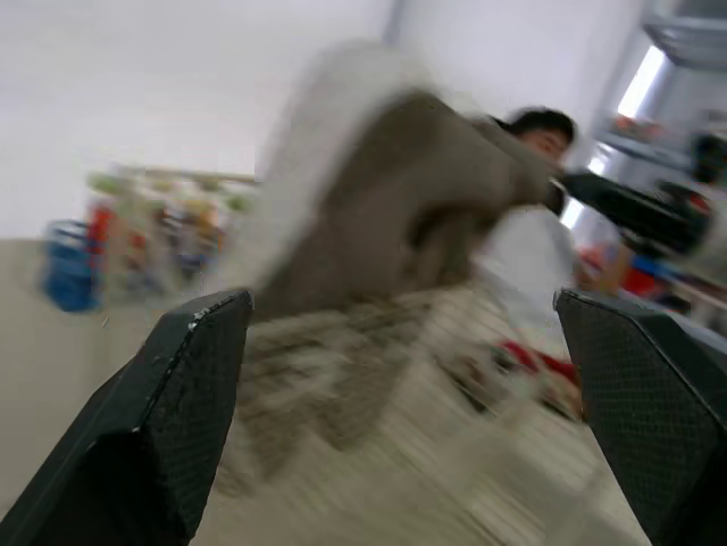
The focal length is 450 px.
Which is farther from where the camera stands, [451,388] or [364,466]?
[451,388]

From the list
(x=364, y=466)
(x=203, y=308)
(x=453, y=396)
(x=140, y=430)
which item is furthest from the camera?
(x=453, y=396)

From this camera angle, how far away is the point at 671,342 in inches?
2.73

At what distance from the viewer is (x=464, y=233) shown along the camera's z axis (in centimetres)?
24.8

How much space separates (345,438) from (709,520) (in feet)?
1.20

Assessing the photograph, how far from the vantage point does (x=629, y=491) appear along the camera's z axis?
0.07 metres

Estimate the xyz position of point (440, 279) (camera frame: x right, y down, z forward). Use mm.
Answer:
(43, 6, 259)

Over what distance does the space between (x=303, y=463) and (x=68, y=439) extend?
342 mm

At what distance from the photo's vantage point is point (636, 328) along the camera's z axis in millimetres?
74

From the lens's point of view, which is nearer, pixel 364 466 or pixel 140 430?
pixel 140 430

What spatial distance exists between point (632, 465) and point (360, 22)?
95.6cm

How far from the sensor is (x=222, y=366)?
0.08 metres

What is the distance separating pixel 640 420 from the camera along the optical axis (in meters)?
0.07

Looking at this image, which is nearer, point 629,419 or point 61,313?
point 629,419

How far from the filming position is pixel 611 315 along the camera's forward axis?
3.23 inches

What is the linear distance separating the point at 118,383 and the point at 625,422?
0.266 feet

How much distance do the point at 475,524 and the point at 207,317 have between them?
379 millimetres

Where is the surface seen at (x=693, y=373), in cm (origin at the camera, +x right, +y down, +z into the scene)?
(4.7, 1.5, 6.3)

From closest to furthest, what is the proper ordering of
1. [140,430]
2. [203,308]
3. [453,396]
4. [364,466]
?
[140,430], [203,308], [364,466], [453,396]

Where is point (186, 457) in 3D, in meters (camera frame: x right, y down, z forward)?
(-0.027, 0.029, 0.068)

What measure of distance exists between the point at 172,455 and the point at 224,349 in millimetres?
23

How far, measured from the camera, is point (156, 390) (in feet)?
0.20

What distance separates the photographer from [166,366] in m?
0.06
